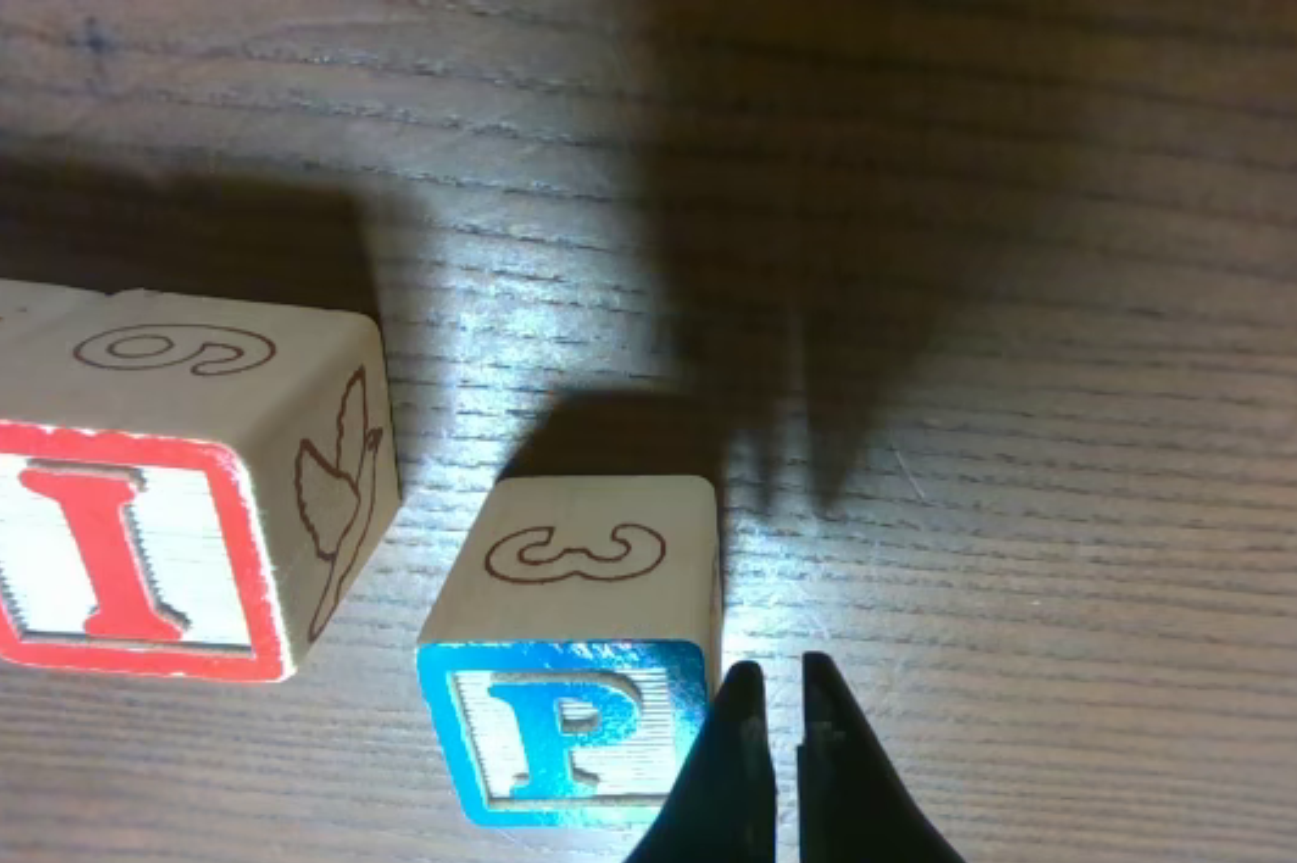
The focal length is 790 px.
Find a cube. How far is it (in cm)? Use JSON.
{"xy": [569, 635], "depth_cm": 8.2}
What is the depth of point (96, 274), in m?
0.091
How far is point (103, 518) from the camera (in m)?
0.071
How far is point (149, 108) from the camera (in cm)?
8.2
